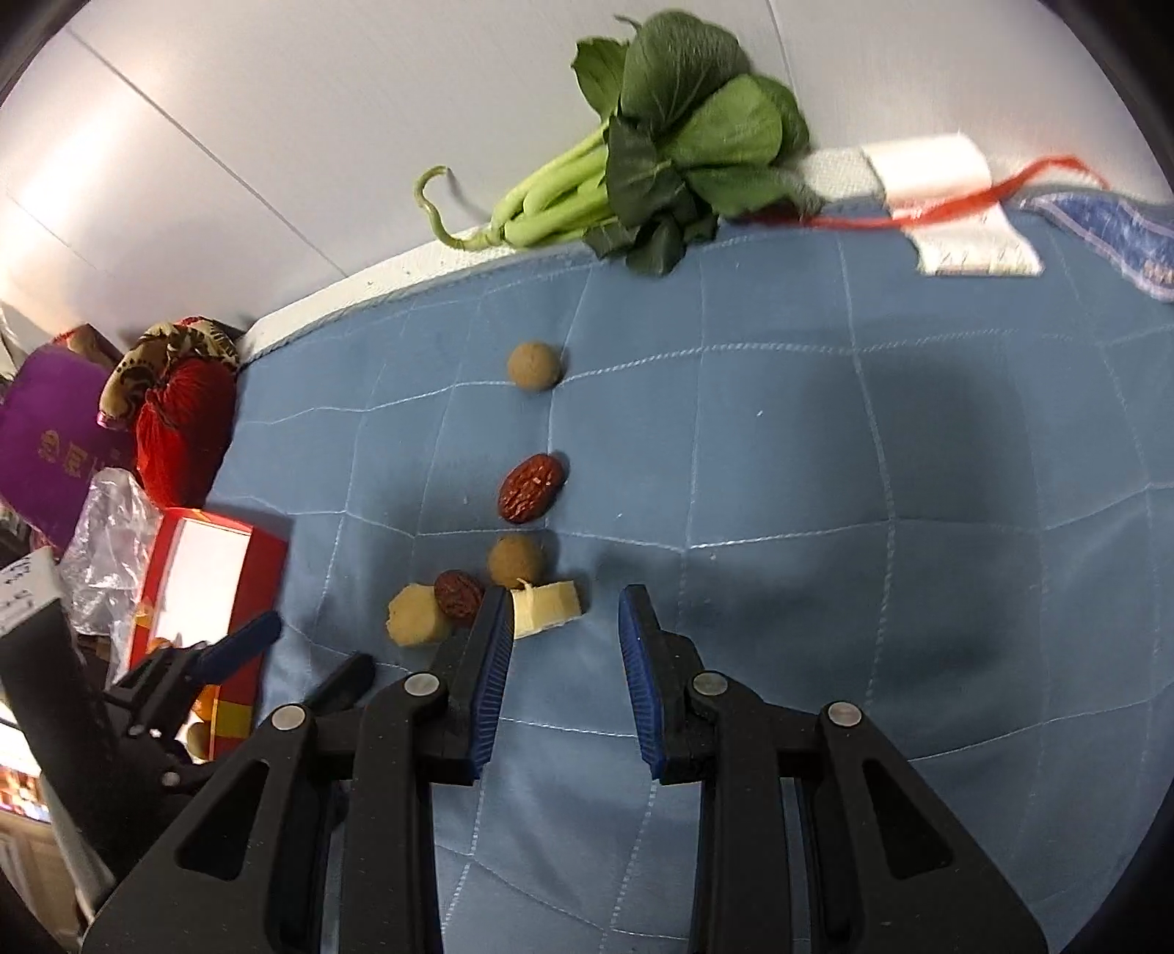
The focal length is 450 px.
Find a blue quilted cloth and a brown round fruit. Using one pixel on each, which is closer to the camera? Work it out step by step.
Blue quilted cloth: at (899, 492), depth ≈ 11.6 cm
Brown round fruit: at (515, 558), depth ≈ 16.5 cm
Comparison: 11.6 < 16.5
Answer: blue quilted cloth
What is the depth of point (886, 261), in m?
0.141
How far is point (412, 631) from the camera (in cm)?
17.9
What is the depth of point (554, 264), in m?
0.235
